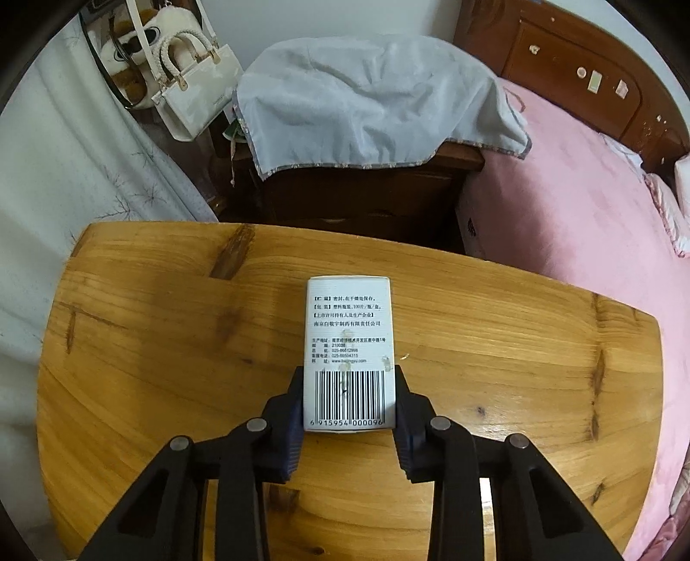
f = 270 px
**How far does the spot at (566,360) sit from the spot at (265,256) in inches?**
7.8 inches.

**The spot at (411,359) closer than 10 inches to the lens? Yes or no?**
Yes.

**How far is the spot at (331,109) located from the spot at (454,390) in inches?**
16.8 inches.

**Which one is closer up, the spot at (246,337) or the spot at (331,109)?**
The spot at (246,337).

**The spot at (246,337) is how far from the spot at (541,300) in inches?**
7.0 inches.

